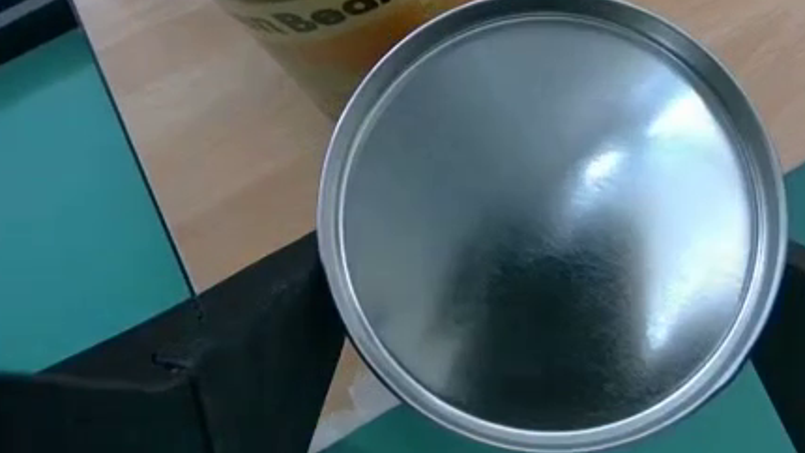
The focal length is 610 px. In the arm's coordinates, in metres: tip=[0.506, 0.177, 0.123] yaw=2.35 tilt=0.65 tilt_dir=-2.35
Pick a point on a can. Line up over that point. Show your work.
Can: at (551, 219)
Spot straight below the gripper: (542, 247)
Error right in the picture ≈ 0.000 m
Error up in the picture ≈ 0.001 m
Picture right, in the arm's axes = (cos(yaw), sin(yaw)) = (cos(2.35), sin(2.35)) = (-0.703, 0.711)
Picture up, in the arm's axes = (-sin(yaw), cos(yaw)) = (-0.711, -0.703)
Move = error right · picture right + error up · picture up = 0.000 · (-0.703, 0.711) + 0.001 · (-0.711, -0.703) = (-0.001, -0.001) m
Goal = tip + move = (0.506, 0.177) + (-0.001, -0.001) = (0.505, 0.176) m
Length of the move = √((-0.001)² + (-0.001)²) = 0.001 m
Lined up to begin with (within 0.02 m)? 0.001 < 0.02, so yes
